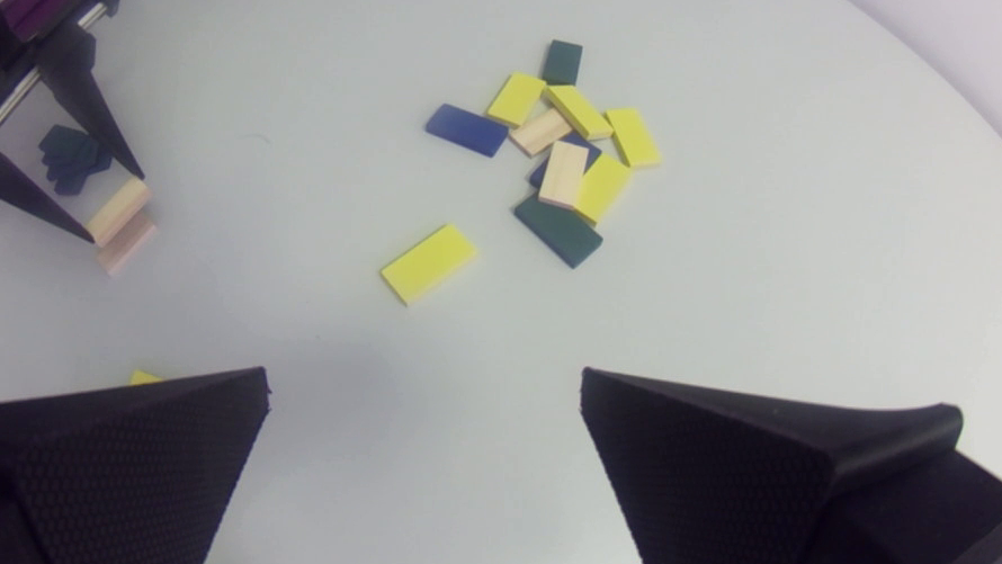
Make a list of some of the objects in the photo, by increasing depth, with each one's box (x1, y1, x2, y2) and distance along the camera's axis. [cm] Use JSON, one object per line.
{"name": "yellow block", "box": [381, 224, 476, 305], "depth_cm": 23.8}
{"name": "dark green block", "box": [513, 193, 603, 268], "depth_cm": 24.3}
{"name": "yellow block", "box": [574, 153, 632, 226], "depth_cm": 25.6}
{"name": "yellow block", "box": [605, 108, 661, 168], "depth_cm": 26.8}
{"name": "blue block", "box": [426, 104, 509, 156], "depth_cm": 27.6}
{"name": "yellow block", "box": [546, 84, 612, 140], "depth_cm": 28.1}
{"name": "yellow block", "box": [485, 72, 546, 127], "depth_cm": 28.6}
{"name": "dark green block", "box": [542, 41, 582, 86], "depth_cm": 30.4}

